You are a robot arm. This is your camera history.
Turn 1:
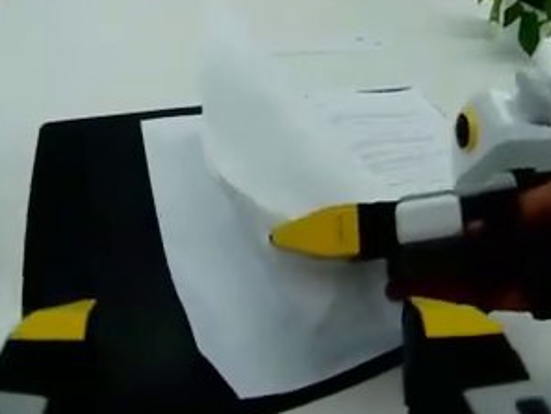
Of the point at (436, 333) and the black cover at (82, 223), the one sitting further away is the black cover at (82, 223).
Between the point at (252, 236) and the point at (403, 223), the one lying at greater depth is the point at (252, 236).
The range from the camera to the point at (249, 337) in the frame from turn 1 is 245 millimeters.
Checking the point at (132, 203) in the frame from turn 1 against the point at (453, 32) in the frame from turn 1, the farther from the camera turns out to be the point at (453, 32) in the frame from turn 1.
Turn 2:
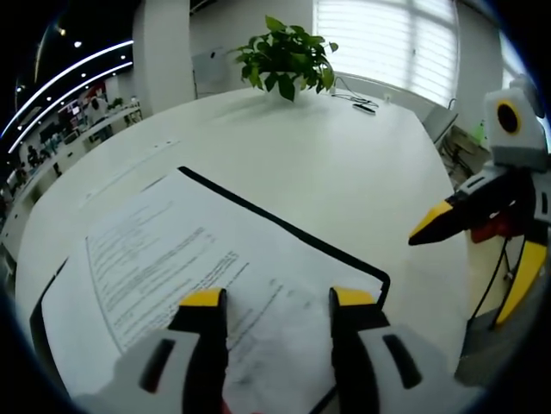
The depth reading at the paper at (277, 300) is 115 millimeters.
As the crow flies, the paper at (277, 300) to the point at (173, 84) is 2951 millimeters.
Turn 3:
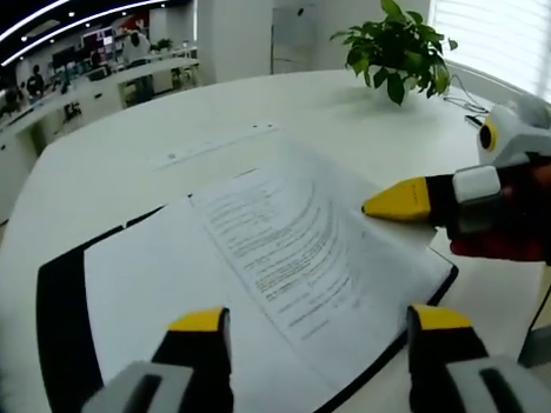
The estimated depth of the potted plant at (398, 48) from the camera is 569 millimeters.
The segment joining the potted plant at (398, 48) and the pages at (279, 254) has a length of 707 millimeters.
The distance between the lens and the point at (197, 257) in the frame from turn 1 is 283 millimeters.
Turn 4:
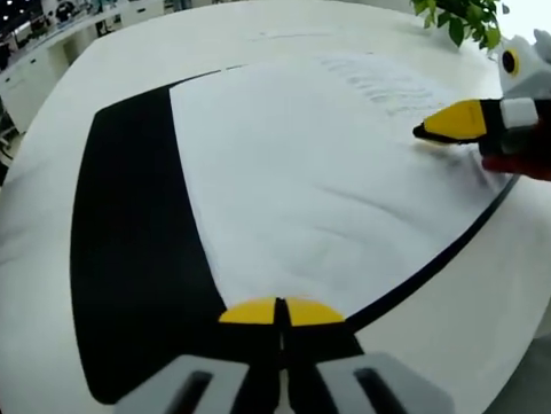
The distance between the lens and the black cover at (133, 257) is 137 millimeters.
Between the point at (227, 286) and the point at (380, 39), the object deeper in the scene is the point at (380, 39).
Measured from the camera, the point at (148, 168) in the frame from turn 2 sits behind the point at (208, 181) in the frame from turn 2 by 38 millimeters.
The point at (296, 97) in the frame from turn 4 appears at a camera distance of 230 millimeters.
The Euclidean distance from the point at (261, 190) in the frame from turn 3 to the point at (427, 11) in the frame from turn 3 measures 2461 millimeters.
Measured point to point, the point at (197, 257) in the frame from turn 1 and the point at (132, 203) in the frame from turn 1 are 76 millimeters apart.
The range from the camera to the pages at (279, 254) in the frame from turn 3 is 258 millimeters.
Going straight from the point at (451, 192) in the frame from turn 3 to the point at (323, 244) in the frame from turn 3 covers 156 millimeters.
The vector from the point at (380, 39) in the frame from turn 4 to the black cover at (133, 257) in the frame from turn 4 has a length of 612 millimeters.
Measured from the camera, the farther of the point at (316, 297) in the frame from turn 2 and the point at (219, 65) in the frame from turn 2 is the point at (219, 65) in the frame from turn 2.
